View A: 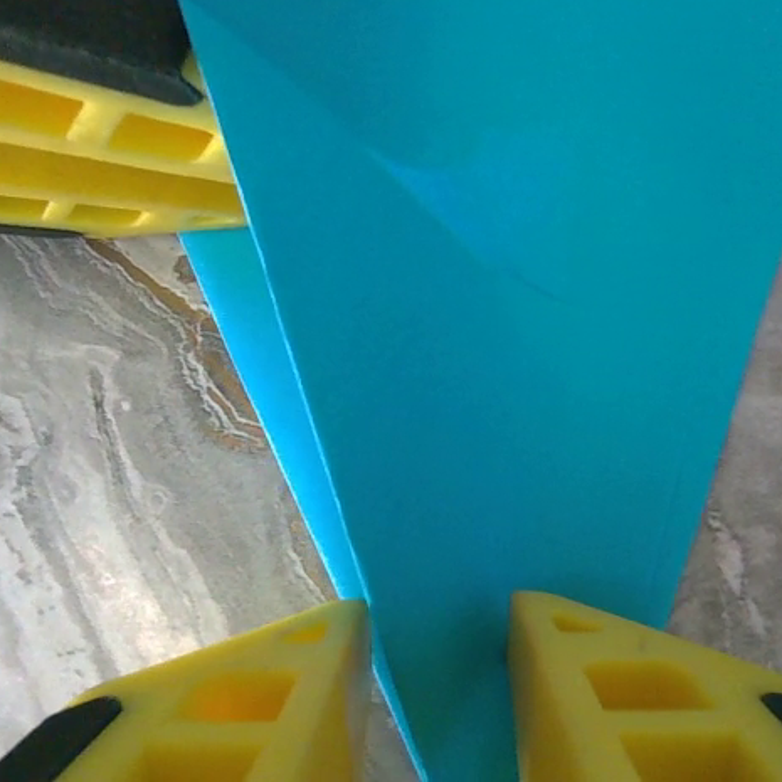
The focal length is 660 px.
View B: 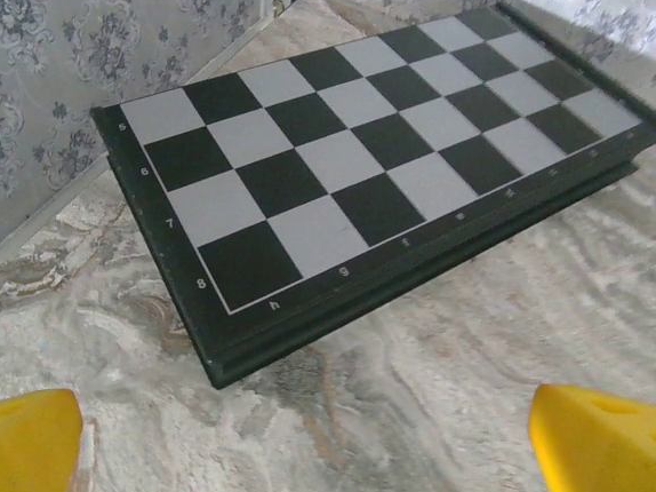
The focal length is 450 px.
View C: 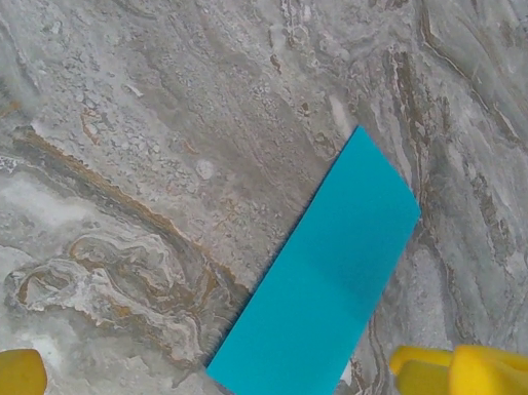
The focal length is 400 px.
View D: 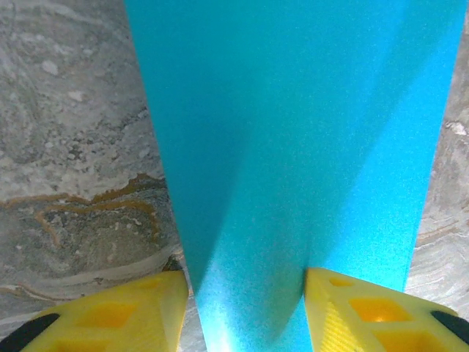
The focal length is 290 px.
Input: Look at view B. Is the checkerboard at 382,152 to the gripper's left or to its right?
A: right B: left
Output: A: right
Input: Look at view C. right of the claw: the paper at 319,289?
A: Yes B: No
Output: A: Yes
